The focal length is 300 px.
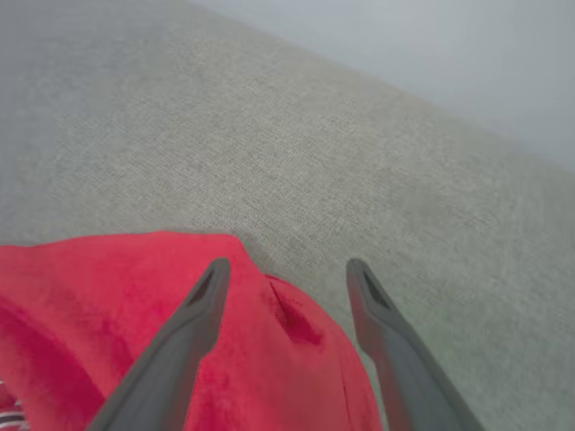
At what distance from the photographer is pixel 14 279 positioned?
6.55 inches

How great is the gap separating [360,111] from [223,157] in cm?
11.3

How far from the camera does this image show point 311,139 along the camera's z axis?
0.722 feet

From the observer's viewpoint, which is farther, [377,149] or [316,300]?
[377,149]

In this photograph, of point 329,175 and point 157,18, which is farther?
point 157,18

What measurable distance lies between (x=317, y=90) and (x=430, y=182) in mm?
115

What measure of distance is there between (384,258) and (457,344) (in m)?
0.06

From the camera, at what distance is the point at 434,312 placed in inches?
6.76

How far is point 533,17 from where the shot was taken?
246mm

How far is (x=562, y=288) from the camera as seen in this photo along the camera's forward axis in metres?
0.18

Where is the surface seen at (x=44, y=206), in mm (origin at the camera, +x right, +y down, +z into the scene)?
(-168, -6, 200)

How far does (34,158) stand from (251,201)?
169mm

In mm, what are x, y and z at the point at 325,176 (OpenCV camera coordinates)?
(27, -27, 206)

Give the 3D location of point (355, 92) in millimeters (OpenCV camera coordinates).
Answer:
(56, -101, 244)

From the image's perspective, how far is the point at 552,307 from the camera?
174 millimetres

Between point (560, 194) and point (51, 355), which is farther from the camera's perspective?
point (560, 194)

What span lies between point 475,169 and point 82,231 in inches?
10.76

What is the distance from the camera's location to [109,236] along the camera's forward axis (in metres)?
0.19

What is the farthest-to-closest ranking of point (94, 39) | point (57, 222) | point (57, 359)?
point (94, 39), point (57, 222), point (57, 359)

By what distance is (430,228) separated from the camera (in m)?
0.19

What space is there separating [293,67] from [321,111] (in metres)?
0.06

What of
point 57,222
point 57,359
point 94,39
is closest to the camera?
point 57,359

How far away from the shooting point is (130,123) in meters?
0.23
